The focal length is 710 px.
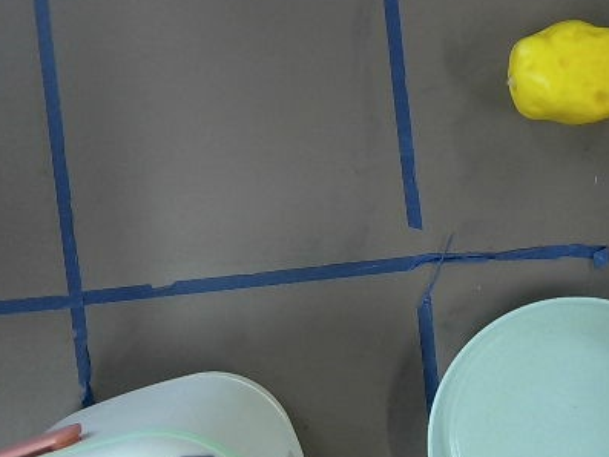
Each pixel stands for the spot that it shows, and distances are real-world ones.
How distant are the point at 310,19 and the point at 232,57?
0.198 feet

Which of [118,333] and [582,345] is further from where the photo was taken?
[118,333]

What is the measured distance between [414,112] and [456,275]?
11.7 cm

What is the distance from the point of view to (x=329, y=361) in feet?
1.66

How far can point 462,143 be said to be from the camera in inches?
18.95

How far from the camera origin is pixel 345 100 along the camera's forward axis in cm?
48.9

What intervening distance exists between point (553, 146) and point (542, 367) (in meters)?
0.15

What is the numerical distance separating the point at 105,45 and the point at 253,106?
11.2 centimetres

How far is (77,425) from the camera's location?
387mm

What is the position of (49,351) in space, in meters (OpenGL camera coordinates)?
(-0.180, -0.087, -0.530)

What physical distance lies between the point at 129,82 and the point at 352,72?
0.15 m

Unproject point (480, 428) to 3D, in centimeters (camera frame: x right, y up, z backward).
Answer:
(12.2, -13.8, -48.4)

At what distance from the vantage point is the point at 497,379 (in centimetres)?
47.9

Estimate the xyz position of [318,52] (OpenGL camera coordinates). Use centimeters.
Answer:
(1.0, 12.2, -48.9)

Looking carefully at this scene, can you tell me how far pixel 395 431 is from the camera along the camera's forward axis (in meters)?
0.50

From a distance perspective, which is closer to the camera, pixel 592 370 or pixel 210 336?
pixel 592 370

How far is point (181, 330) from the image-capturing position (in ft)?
1.69

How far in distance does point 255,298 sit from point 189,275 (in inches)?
1.94

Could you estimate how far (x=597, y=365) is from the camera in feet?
1.55

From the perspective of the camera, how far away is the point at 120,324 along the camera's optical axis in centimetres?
52.1

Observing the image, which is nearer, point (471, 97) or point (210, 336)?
point (471, 97)
